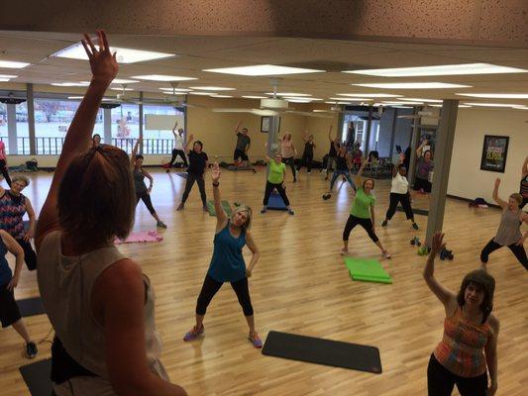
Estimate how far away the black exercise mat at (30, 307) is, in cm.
464.5
